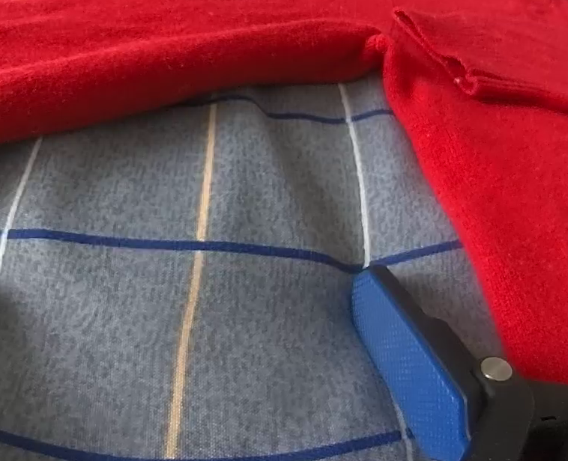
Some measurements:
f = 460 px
So how far is the surface at (x=58, y=47) from the grey checked bedspread @ (x=130, y=317)? No need to be exact. 10 centimetres.
So how far is the surface at (x=541, y=214) from the surface at (x=142, y=242)? No need to be exact. 11 centimetres.
So how far is the surface at (x=391, y=302) from the surface at (x=226, y=392)? No need to be exact. 4 centimetres.
So how far is the surface at (x=356, y=256) from the surface at (x=51, y=358)? No need to be exact. 7 centimetres.
